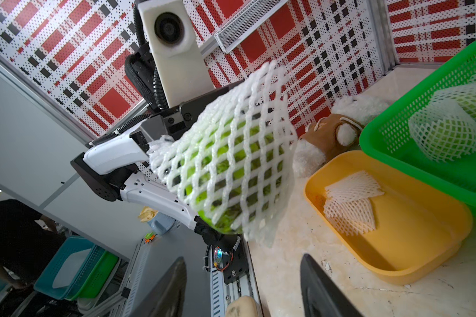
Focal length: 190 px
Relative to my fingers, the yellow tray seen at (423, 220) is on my right.
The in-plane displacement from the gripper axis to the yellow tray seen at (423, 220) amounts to 315 mm right and 139 mm down.
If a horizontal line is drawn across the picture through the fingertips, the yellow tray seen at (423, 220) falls above it.
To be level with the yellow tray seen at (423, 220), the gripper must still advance 186 mm.
